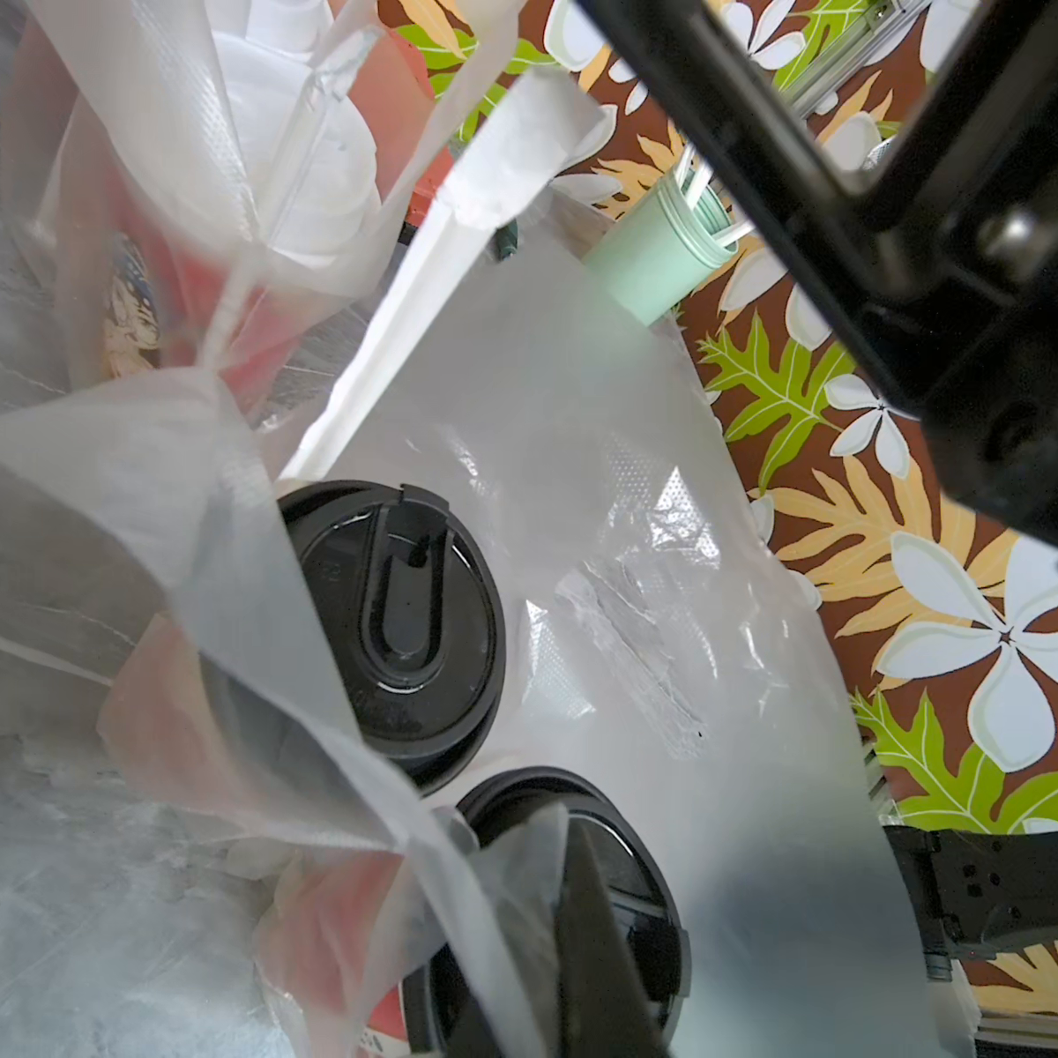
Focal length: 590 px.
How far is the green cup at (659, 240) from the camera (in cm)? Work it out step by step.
Actual span: about 9.8 cm
Opposite edges: (630, 211), (701, 282)
Span in the image = sqrt((701 - 630)^2 + (282 - 211)^2) = 100 px
Depth = focal length * actual span / span in the image = 590 * 9.8 / 100 = 57.8 cm
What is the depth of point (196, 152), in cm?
15.7
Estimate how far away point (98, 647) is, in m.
0.26
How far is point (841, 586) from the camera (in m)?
0.77
